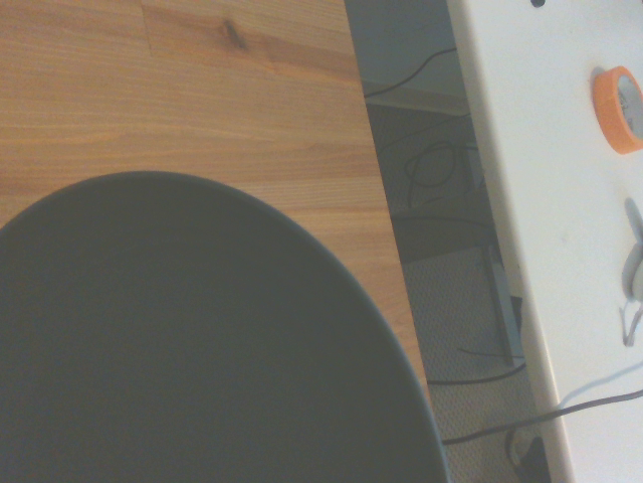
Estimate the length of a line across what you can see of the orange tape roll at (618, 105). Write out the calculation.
Physical size ≈ 10.4 cm
Edges: (617, 66), (617, 152)
Size in pixels = 152 − 66 = 86 px
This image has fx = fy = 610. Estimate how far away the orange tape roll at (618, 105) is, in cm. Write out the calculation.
Depth = focal length × physical size ÷ size in pixels = 610 × 10.4 ÷ 86 = 73.8 cm
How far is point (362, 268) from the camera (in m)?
0.439
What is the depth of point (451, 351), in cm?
173.7
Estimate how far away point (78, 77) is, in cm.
32.5
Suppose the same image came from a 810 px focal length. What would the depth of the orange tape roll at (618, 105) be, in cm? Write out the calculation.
Depth = focal length × physical size ÷ size in pixels = 810 × 10.4 ÷ 86 = 98.0 cm
